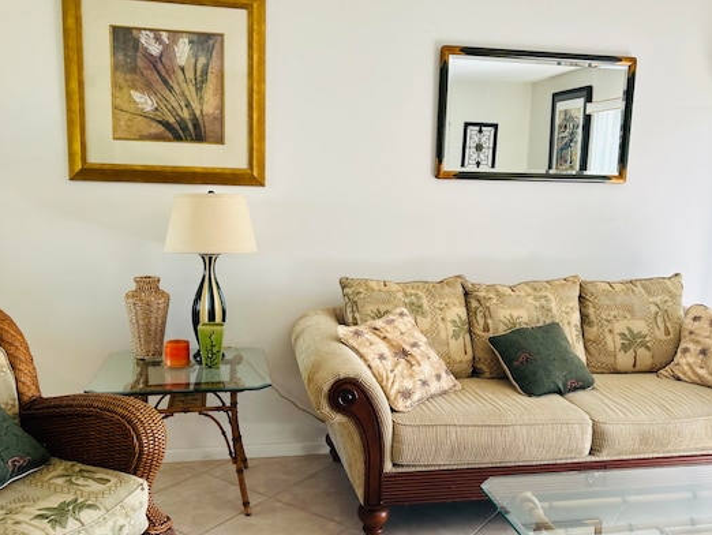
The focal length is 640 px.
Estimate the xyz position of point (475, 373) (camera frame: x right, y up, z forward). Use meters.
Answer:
(0.52, -0.46, 2.80)

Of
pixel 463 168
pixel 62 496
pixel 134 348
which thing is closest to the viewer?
pixel 62 496

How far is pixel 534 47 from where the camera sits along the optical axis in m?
3.13

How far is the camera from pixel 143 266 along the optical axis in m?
2.89

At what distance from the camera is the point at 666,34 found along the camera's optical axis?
10.6 feet

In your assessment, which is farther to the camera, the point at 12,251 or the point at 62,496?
the point at 12,251

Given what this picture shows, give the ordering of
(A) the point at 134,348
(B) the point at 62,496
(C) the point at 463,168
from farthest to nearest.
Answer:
1. (C) the point at 463,168
2. (A) the point at 134,348
3. (B) the point at 62,496

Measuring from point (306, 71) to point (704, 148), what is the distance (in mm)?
2088

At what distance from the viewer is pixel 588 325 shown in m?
2.94

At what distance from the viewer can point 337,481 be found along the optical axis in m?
2.81

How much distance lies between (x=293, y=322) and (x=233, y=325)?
0.28 meters

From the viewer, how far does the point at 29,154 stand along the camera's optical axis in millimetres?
2746

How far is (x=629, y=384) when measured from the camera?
2721 millimetres

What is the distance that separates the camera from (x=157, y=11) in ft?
9.14

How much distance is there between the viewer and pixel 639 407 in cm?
245

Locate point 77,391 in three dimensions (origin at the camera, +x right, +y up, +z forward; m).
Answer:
(-1.27, -0.56, 2.91)

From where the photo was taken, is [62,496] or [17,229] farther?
[17,229]

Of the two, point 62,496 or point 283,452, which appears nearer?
point 62,496

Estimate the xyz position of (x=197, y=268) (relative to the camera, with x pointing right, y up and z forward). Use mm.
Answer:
(-727, -4, 2945)

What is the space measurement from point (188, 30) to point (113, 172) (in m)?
0.70

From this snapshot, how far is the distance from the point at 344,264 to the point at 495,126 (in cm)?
100

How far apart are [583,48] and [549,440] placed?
195 cm

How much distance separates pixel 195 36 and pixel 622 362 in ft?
7.82
